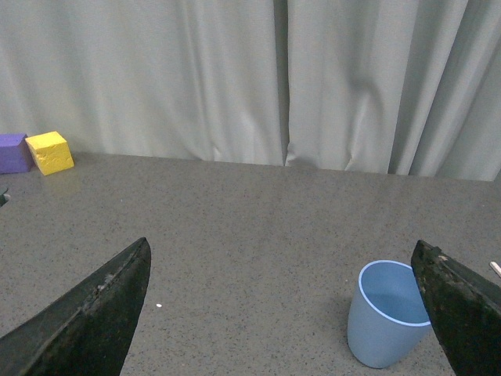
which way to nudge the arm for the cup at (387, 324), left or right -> right
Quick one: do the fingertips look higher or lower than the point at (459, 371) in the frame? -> higher
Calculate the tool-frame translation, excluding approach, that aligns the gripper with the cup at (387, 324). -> right by 0.114 m, down by 0.171 m
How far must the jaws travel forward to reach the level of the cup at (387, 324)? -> 0.103 m
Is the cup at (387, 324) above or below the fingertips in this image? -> below
